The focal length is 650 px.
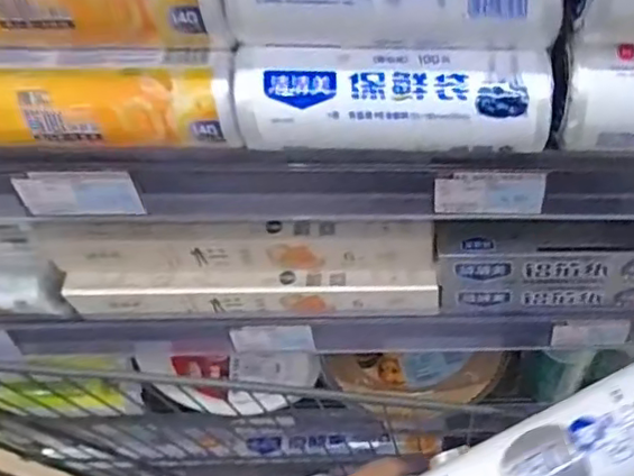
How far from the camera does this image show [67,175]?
0.477m

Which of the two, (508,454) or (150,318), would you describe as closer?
(508,454)

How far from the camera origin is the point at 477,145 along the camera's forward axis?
0.397 metres

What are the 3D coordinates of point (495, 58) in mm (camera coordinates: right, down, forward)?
(104, -102, 381)

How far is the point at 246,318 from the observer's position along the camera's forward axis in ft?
2.013

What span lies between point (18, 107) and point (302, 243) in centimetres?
21.1

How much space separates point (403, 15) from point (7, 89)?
0.736ft

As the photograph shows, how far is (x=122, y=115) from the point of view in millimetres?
425

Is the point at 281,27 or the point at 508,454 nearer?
the point at 508,454

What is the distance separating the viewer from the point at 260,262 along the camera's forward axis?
0.576 metres

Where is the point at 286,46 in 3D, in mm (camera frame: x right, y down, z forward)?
(-12, -104, 400)

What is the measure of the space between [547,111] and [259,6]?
0.536 feet

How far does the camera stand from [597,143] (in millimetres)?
383

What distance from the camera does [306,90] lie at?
1.290 feet

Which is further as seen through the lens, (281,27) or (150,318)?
(150,318)

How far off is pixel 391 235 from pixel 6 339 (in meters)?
0.372

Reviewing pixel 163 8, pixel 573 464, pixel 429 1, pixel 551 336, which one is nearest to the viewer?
pixel 573 464

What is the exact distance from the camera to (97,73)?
0.421 m

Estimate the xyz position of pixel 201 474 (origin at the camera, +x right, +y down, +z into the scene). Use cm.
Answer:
(-15.2, 32.2, 90.5)

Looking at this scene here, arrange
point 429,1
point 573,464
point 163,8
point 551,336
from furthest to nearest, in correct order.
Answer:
point 551,336 > point 163,8 > point 429,1 > point 573,464

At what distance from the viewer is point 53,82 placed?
1.398 feet

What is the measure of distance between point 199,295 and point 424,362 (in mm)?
278

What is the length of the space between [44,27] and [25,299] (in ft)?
0.886
